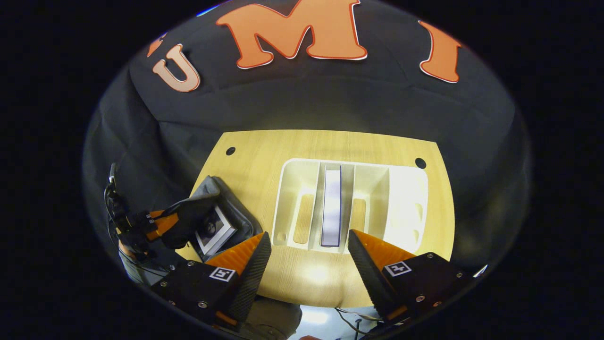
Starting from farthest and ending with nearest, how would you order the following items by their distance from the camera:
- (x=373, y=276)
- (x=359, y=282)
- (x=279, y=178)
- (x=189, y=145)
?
(x=189, y=145)
(x=279, y=178)
(x=359, y=282)
(x=373, y=276)

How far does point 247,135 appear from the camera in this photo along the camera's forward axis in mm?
735

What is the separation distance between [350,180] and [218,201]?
0.452 metres

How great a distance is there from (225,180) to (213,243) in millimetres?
328

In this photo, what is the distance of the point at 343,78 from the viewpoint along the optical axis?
0.348 metres

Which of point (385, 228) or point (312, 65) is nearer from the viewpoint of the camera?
point (385, 228)

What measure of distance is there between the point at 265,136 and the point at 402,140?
0.641m

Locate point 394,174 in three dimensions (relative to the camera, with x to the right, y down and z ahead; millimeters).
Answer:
(212, -1, 309)

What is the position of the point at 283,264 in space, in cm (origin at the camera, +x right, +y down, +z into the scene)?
(-6.2, 31.5, 38.9)

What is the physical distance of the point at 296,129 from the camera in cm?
67.0

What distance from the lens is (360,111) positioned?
1.558ft

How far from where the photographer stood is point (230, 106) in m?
0.533

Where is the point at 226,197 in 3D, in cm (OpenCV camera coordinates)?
(-28.0, 9.4, 49.4)

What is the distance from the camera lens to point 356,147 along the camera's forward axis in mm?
576

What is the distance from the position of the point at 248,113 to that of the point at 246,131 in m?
0.194

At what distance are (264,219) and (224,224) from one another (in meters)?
0.140

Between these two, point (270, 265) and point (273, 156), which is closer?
point (270, 265)

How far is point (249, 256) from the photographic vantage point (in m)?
0.096

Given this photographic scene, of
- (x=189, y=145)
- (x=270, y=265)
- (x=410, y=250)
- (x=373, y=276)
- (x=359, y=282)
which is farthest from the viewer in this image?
(x=189, y=145)

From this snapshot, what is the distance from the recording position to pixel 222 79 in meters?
0.371

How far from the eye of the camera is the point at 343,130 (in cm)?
61.9

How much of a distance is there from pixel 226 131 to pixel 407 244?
37.24 inches
